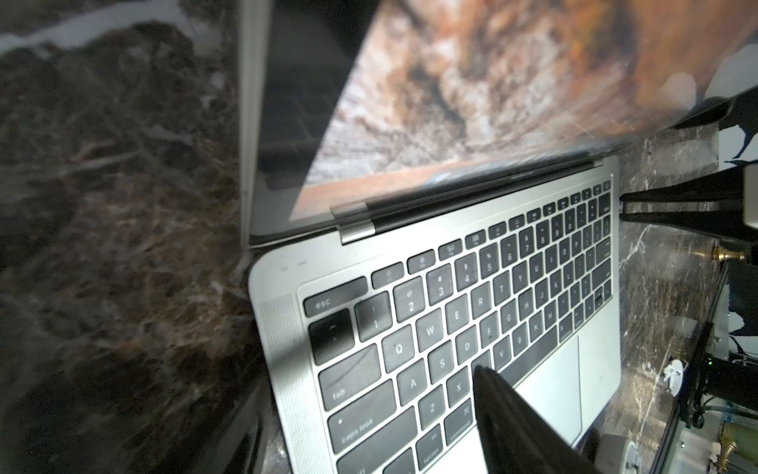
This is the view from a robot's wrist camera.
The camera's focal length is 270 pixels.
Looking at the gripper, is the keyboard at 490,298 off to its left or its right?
right

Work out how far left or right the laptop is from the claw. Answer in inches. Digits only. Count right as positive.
1.2

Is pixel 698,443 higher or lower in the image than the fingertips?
lower

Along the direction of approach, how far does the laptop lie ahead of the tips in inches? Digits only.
1.8

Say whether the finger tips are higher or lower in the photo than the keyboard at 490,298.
lower

